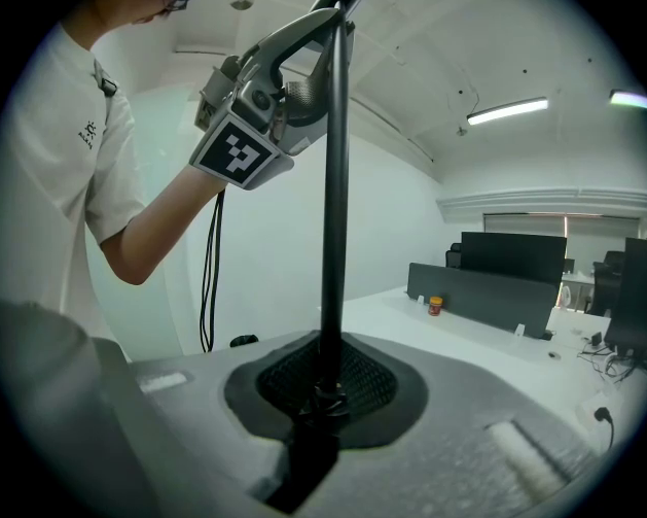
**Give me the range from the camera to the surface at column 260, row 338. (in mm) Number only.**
1372

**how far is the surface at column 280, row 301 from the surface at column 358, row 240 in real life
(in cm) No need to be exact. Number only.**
110

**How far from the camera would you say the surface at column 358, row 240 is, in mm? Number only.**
1808

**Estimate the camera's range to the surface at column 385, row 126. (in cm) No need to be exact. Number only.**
213

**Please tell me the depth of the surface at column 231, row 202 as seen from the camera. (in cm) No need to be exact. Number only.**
117

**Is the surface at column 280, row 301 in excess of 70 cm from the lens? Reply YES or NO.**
YES

